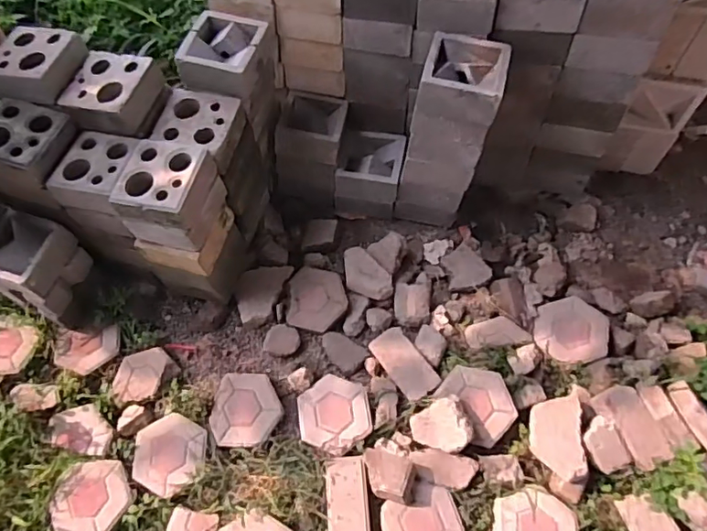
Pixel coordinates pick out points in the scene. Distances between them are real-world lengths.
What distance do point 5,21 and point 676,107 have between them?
7.591 ft

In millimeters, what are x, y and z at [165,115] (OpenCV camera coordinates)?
(-505, -400, 1376)

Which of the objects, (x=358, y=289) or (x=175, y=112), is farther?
(x=358, y=289)

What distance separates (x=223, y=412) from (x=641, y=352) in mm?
1209

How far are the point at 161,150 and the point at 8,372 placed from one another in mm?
826

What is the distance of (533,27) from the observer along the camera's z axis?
1354 millimetres

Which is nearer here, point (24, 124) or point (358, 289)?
point (24, 124)

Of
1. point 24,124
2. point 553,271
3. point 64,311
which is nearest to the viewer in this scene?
point 24,124

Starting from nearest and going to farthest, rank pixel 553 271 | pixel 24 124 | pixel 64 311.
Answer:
pixel 24 124, pixel 64 311, pixel 553 271

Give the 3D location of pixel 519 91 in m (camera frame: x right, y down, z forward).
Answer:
(0.460, -0.492, 1.538)

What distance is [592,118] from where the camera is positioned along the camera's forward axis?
5.184ft

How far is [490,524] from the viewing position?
4.635 ft

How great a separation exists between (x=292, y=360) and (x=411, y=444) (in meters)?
0.407

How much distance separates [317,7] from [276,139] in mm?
393

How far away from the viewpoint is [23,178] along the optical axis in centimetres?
127.4

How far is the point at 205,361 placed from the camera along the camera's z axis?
1.567m

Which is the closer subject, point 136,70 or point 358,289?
point 136,70

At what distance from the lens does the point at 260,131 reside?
1548 mm

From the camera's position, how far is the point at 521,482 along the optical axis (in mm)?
1448

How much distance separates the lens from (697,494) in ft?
4.661

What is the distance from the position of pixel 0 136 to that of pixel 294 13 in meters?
0.839

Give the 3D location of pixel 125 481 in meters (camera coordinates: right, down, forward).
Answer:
(-0.607, 0.571, 1.382)

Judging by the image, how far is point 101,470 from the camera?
1388 mm
